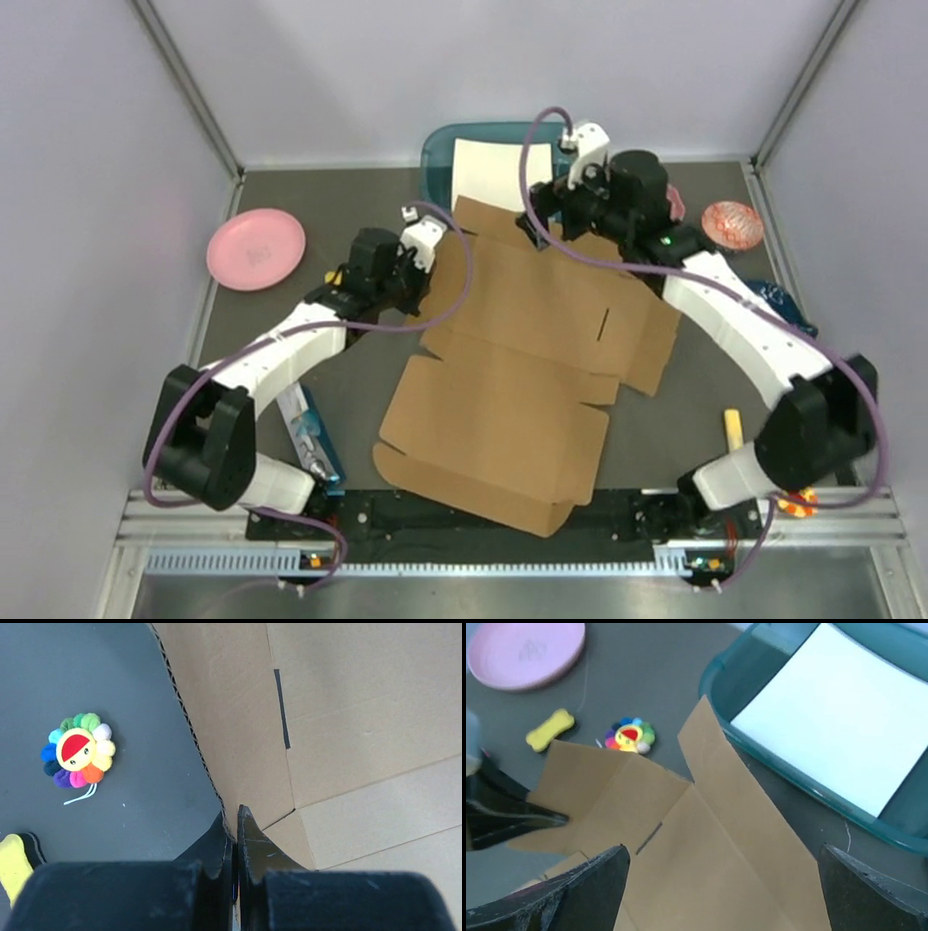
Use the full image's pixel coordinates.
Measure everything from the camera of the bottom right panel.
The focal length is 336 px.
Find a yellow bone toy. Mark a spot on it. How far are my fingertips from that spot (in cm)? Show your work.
Where the fingertips would meet: at (723, 854), depth ≈ 14.9 cm
Yellow bone toy: at (549, 729), depth ≈ 48.5 cm
Forward = object depth − fingertip depth = 48.5 − 14.9 = 33.6 cm
Right of the fingertips ≈ -26.2 cm
Down from the fingertips ≈ -13.6 cm
Straight-line distance = √(forward² + right² + down²) = √(33.6² + (-26.2)² + (-13.6)²) = 44.7 cm
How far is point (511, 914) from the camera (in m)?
0.075
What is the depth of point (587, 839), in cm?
36.4
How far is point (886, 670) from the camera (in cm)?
43.7
